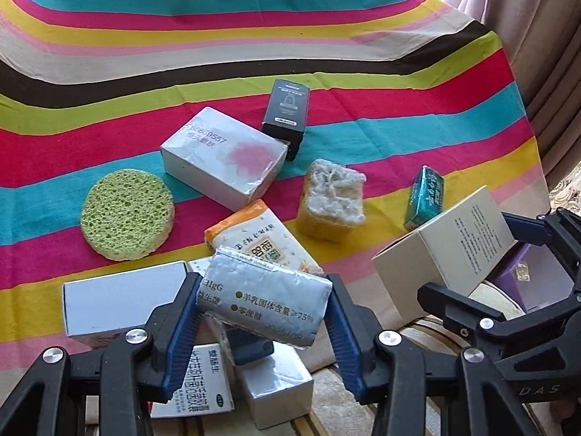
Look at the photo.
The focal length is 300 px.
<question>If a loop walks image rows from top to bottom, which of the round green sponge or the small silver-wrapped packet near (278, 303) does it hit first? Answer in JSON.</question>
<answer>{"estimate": "the round green sponge"}</answer>
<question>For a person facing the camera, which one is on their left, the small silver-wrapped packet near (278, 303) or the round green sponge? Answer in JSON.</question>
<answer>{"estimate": "the small silver-wrapped packet"}</answer>
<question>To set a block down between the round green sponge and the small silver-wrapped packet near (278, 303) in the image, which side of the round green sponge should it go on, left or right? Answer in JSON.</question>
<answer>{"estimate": "right"}</answer>
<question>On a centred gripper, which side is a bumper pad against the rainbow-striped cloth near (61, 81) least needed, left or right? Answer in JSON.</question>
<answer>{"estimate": "right"}</answer>
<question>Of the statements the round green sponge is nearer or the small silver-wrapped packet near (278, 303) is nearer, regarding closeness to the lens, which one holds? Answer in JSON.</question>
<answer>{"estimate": "the small silver-wrapped packet is nearer"}</answer>
